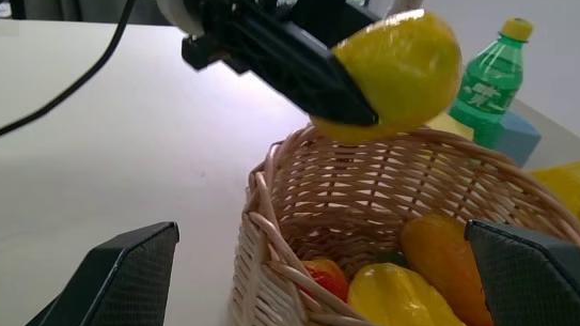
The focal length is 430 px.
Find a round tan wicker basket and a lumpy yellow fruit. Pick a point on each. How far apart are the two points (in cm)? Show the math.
Round tan wicker basket: pixel (325, 198), depth ~ 30.9 cm
Lumpy yellow fruit: pixel (403, 60), depth ~ 16.5 cm
Difference across the image ~ 5.3 cm
Depth difference = 30.9 - 16.5 = 14.4 cm
Total distance = sqrt(difference across the image**2 + depth difference**2) = sqrt(5.3**2 + 14.4**2) = 15.3 cm
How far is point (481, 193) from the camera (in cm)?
30.2
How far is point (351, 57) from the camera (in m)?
0.171
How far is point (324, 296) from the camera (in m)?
0.161
